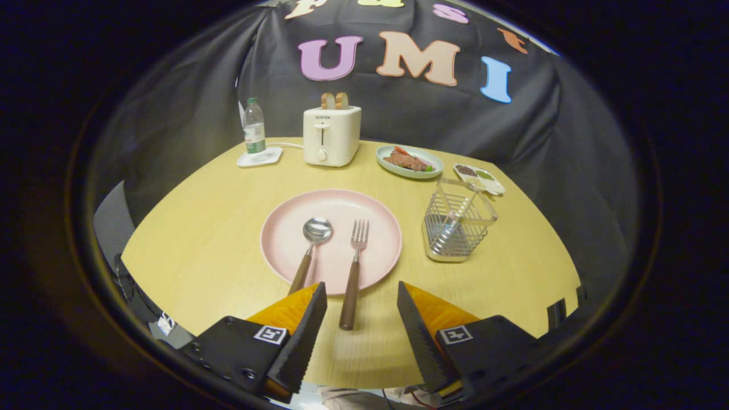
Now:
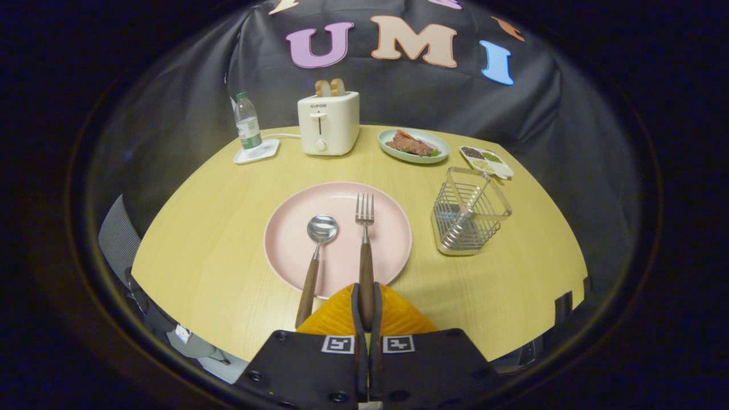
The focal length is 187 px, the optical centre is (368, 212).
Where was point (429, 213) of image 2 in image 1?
[419, 223]
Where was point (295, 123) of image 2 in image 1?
[299, 133]
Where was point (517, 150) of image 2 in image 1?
[511, 169]
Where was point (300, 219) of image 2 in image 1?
[297, 220]
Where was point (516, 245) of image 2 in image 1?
[505, 255]
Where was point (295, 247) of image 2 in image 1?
[289, 245]
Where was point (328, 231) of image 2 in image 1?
[323, 232]
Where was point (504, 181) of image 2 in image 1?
[495, 198]
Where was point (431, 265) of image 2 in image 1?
[420, 269]
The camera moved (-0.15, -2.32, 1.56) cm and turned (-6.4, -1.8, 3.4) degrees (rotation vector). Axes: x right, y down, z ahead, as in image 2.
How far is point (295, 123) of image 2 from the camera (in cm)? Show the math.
Match in image 1: (299, 133)
Lens distortion: too large to triangulate
Depth ≈ 71.5 cm
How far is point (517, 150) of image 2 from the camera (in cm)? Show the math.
Match in image 1: (511, 169)
Lens distortion: too large to triangulate
Depth ≈ 64.3 cm
